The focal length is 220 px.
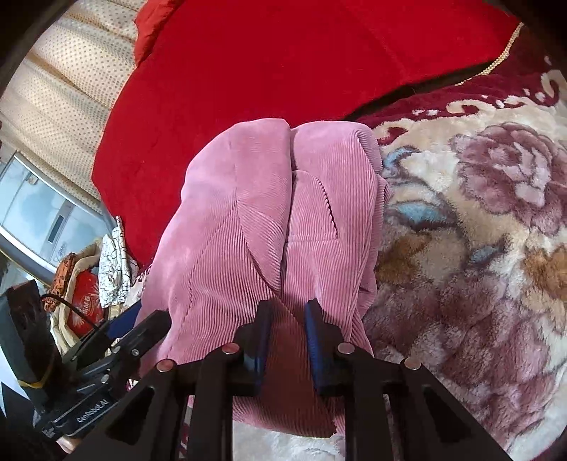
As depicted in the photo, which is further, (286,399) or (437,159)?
(437,159)

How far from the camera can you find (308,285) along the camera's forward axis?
0.392ft

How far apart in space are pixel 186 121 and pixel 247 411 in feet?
1.728

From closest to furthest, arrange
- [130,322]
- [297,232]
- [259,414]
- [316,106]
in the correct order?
[259,414]
[297,232]
[130,322]
[316,106]

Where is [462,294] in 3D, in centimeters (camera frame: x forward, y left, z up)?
(9.4, -10.2, -2.6)

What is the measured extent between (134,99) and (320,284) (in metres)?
0.725

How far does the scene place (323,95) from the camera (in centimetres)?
27.3

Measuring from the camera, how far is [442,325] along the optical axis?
0.095 m

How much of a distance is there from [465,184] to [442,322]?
105 mm

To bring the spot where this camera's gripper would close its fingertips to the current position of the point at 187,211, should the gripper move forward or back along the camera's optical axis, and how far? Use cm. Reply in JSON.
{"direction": "forward", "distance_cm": 5.6}

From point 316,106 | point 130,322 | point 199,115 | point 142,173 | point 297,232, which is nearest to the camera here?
point 297,232

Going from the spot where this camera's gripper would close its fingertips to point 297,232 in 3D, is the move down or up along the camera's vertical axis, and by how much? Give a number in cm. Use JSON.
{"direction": "up", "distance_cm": 4.7}

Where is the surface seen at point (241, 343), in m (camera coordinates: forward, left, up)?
(0.084, 0.019, -0.039)

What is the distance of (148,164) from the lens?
0.498m

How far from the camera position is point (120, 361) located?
98 millimetres

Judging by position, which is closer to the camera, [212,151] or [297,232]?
[297,232]

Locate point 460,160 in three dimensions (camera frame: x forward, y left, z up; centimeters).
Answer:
(12.8, -14.5, 7.5)

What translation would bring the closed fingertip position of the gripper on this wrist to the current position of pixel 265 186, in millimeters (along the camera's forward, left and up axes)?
(14, 16, 80)

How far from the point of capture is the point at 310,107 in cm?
29.2

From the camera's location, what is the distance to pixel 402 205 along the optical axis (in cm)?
15.1

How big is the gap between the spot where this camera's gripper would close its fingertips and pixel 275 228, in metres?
0.050

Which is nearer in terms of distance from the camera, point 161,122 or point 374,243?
point 374,243

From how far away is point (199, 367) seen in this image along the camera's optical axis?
69 millimetres

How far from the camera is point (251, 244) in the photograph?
0.132 metres

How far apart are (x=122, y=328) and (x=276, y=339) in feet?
0.557

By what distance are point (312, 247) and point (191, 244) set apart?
0.094 m

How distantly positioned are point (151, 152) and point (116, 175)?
0.282 metres
